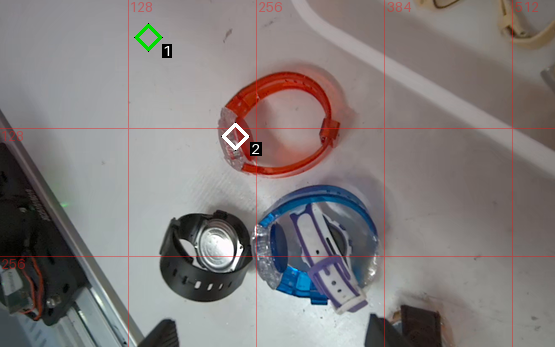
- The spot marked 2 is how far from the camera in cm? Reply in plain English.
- That's 17.7 cm.
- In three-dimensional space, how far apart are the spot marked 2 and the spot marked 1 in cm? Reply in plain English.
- Just about 14.0 cm.
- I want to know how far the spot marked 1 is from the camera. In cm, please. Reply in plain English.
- Roughly 24.4 cm.
